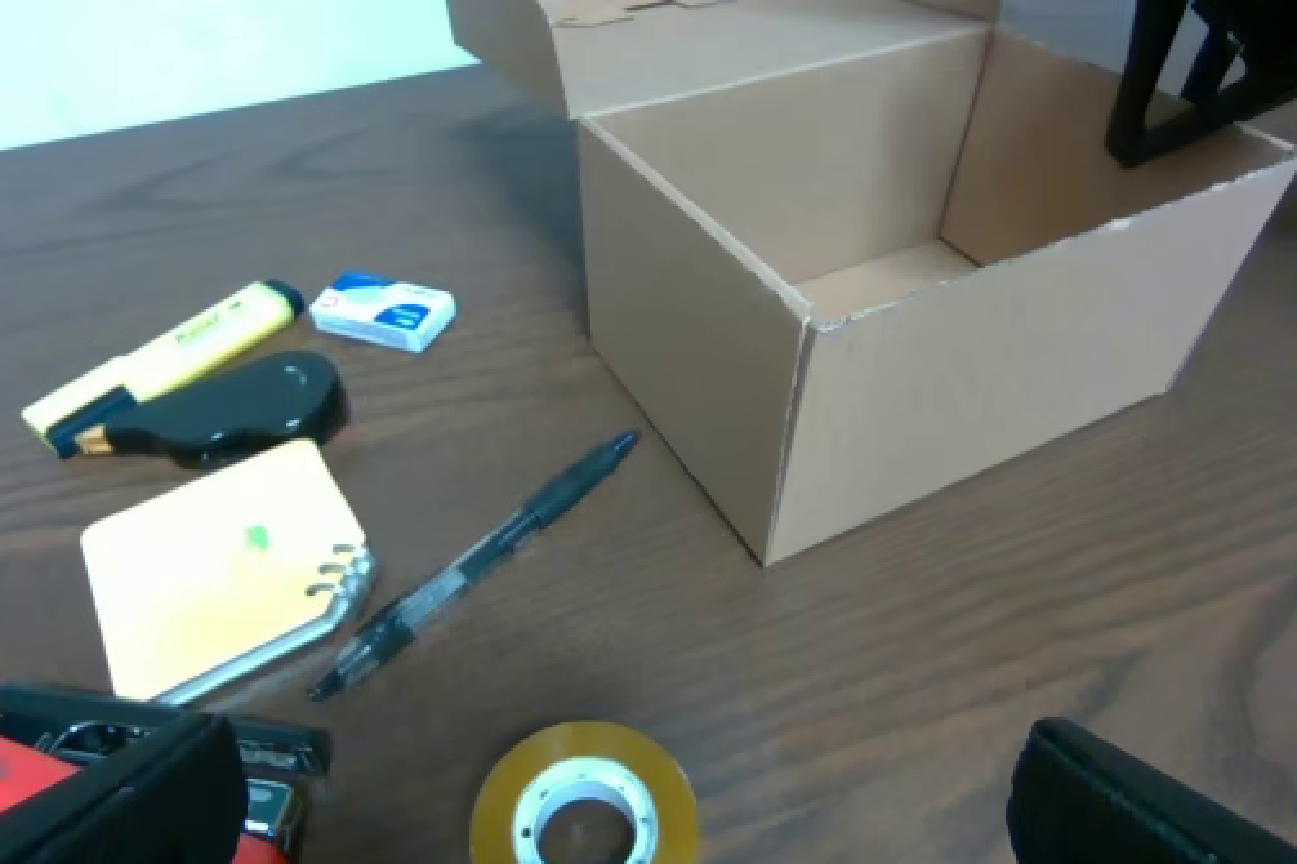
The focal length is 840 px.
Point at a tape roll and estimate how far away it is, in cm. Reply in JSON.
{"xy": [589, 762], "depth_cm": 21.4}
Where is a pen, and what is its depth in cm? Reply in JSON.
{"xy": [388, 633], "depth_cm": 25.3}
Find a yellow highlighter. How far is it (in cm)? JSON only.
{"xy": [261, 308], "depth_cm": 36.0}
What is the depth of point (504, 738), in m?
0.237
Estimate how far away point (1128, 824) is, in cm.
7.4
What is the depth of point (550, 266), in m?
0.402
